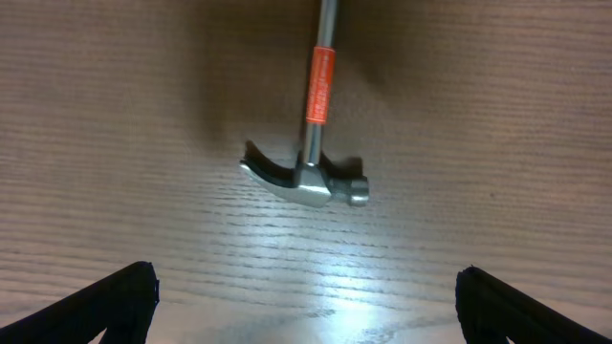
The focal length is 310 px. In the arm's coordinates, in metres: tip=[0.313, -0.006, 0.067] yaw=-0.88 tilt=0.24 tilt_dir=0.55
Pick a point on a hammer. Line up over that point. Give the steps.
Hammer: pixel (302, 184)
Where the gripper would land: (301, 209)
Error right in the picture ≈ 0.000 m
Error up in the picture ≈ 0.014 m
Picture right, in the arm's axes = (cos(yaw), sin(yaw)) = (cos(-0.88), sin(-0.88)) = (0.637, -0.771)
Picture up, in the arm's axes = (-sin(yaw), cos(yaw)) = (0.771, 0.637)
Move = error right · picture right + error up · picture up = 0.000 · (0.637, -0.771) + 0.014 · (0.771, 0.637) = (0.011, 0.009) m
New position = tip + move = (0.313, -0.006) + (0.011, 0.009) = (0.324, 0.003) m
Length of the move = √(0.011² + 0.009²) = 0.014 m
Lined up already (within 0.02 m)? 0.014 < 0.02, so yes
